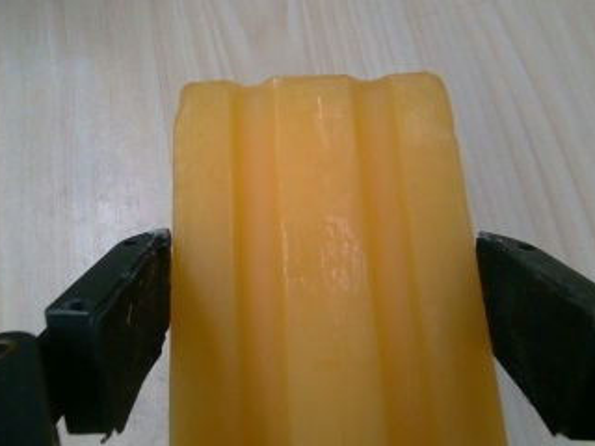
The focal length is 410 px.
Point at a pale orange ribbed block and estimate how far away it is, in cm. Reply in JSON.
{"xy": [331, 348], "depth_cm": 7.5}
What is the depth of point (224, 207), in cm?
8.4
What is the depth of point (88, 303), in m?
0.07
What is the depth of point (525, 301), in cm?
7.6
